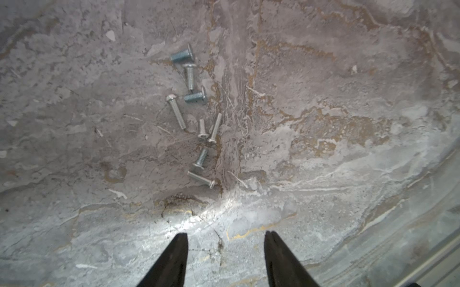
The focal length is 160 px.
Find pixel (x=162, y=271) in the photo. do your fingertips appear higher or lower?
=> higher
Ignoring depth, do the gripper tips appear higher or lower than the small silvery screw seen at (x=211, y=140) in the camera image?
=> lower
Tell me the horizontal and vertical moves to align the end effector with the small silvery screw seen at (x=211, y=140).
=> left by 1.1 cm / up by 3.8 cm
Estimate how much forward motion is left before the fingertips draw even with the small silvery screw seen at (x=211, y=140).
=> 4.6 cm
